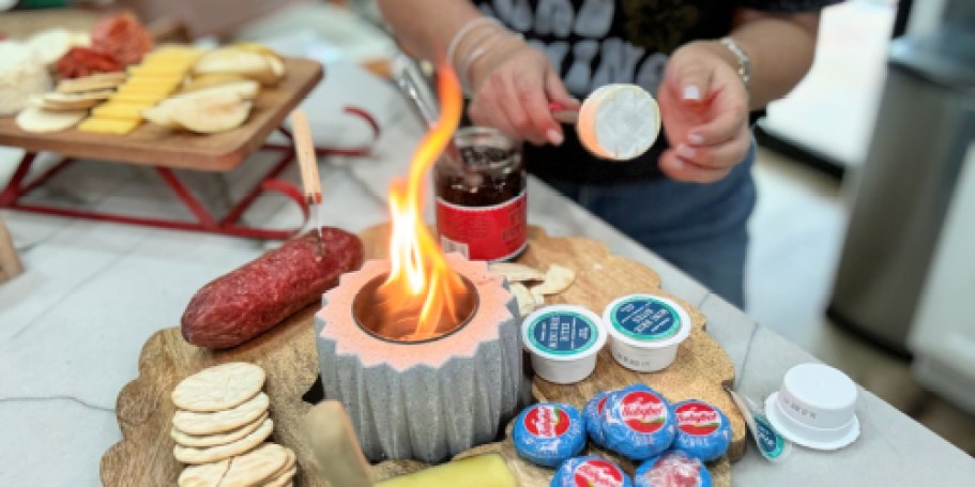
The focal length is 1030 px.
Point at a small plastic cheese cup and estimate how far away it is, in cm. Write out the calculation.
Pixel: (814, 407)
Edge pixels: (779, 389), (858, 429)
Apparent span = sqrt((858 - 779)^2 + (429 - 389)^2) = 89 px
Actual span ≈ 5.9 cm
Distance = focal length * actual span / apparent span = 1030 * 5.9 / 89 = 68.3 cm
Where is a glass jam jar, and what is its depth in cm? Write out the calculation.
Pixel: (482, 196)
Edge pixels: (476, 126), (487, 260)
Apparent span = sqrt((487 - 476)^2 + (260 - 126)^2) = 134 px
Actual span ≈ 10.6 cm
Distance = focal length * actual span / apparent span = 1030 * 10.6 / 134 = 81.5 cm
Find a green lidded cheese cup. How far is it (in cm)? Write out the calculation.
Pixel: (645, 331)
Edge pixels: (604, 324), (689, 334)
Apparent span = sqrt((689 - 604)^2 + (334 - 324)^2) = 86 px
Actual span ≈ 6.0 cm
Distance = focal length * actual span / apparent span = 1030 * 6.0 / 86 = 71.9 cm
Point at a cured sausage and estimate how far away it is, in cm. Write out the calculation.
Pixel: (270, 289)
Edge pixels: (184, 336), (357, 240)
Apparent span = sqrt((357 - 184)^2 + (336 - 240)^2) = 198 px
Actual span ≈ 14.6 cm
Distance = focal length * actual span / apparent span = 1030 * 14.6 / 198 = 75.9 cm
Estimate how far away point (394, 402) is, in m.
0.645
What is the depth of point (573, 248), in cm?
85.1
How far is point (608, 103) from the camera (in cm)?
71.1
